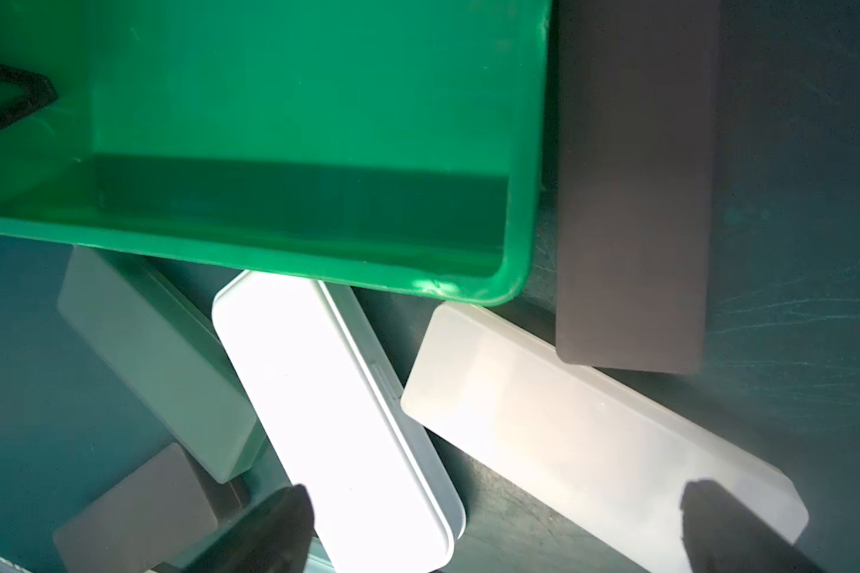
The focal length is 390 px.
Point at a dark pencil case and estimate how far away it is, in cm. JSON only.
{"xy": [633, 200], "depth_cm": 17.7}
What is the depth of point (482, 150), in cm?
21.7
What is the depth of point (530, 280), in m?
0.224
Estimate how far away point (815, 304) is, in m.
0.182
